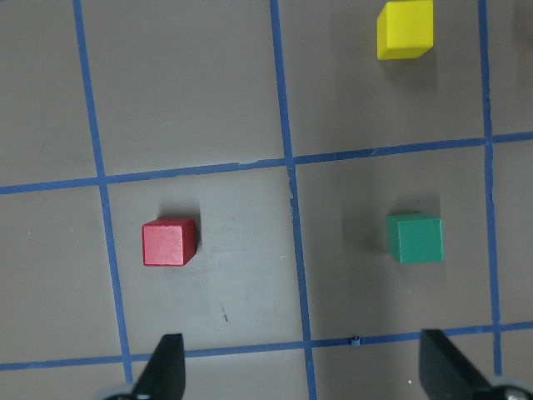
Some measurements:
In a pixel editor, which arrow, right or left, would you hold to drag a marker placed on the yellow block at column 404, row 21 over to the red block at column 169, row 237?
Left.
Would shoving the red block at column 169, row 237 rightward bring it closer to the middle of the picture?
Yes.
